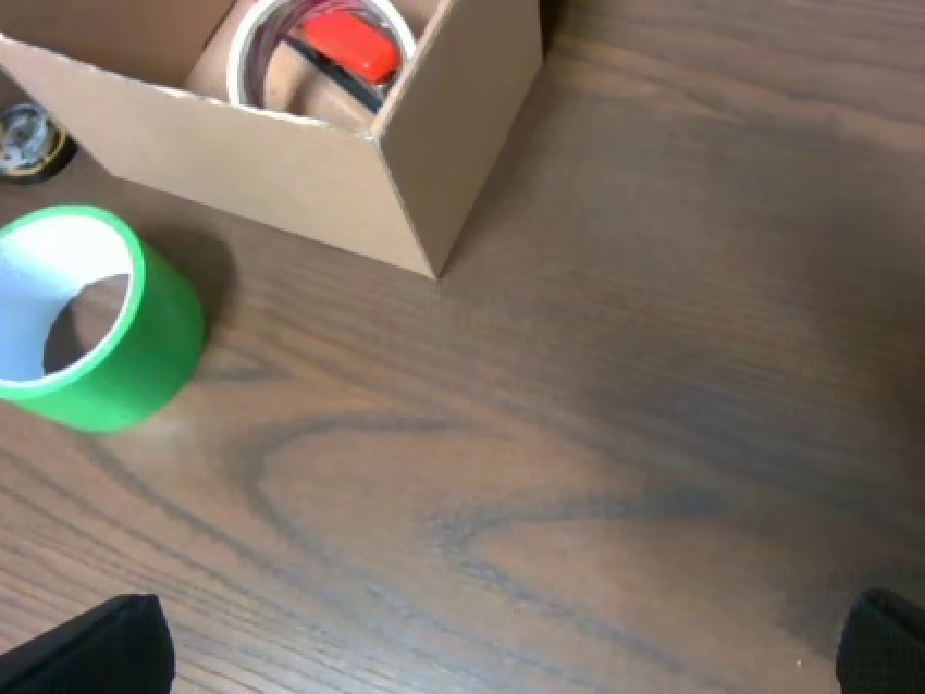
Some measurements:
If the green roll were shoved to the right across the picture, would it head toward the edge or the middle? The middle
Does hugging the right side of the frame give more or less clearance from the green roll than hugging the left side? More
